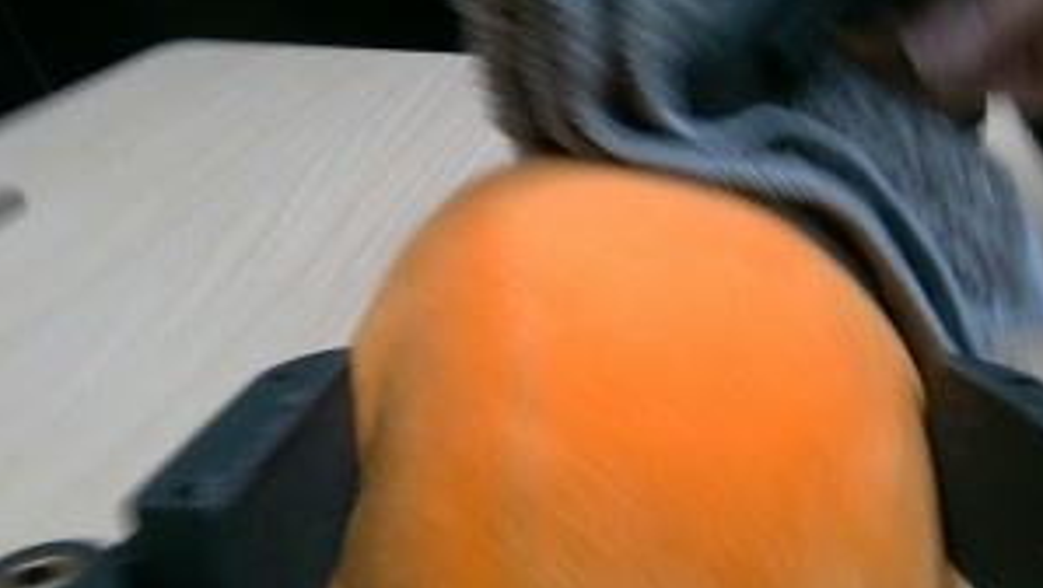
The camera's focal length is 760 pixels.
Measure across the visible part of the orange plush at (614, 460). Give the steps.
Physical size ~ 6.7 cm
Endpoints: (362, 460), (925, 460)
Size in the image = 925 - 362 = 563 px
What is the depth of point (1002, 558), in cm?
8.2
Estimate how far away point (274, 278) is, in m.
0.317
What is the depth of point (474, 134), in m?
0.412
